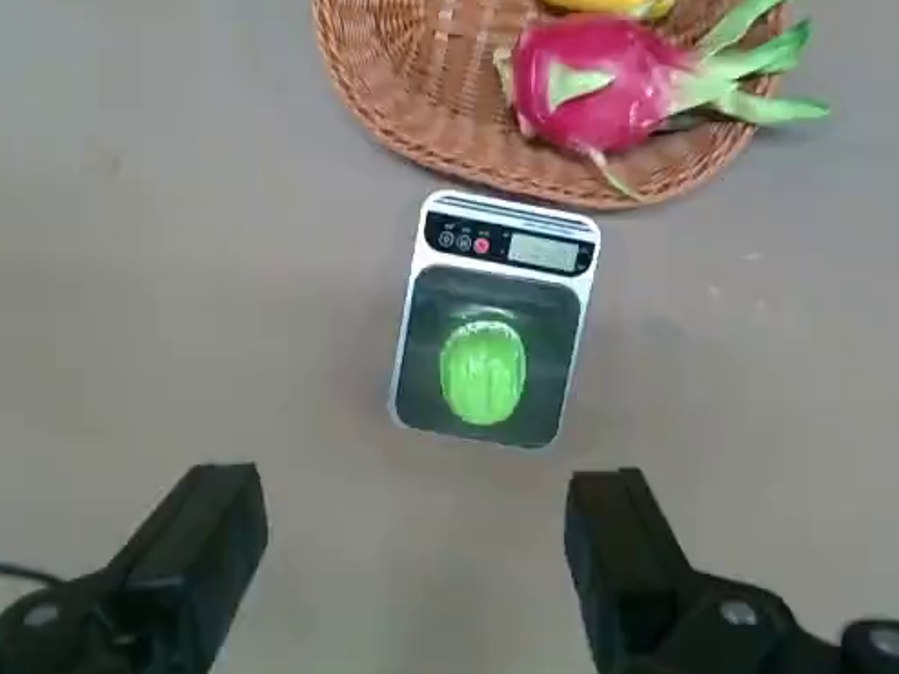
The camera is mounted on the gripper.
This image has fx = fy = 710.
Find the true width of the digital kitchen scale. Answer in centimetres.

I'd say 14.6 centimeters.

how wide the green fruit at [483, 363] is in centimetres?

Probably around 6.1 centimeters.

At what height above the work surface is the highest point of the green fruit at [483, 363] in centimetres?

Its top is 10.4 centimeters up.

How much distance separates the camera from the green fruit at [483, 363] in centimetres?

51.1 centimeters, roughly.

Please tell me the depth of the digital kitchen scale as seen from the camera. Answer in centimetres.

That's 57.9 centimeters.

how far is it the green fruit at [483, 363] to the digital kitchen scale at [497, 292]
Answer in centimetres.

It comes to 8.5 centimeters.

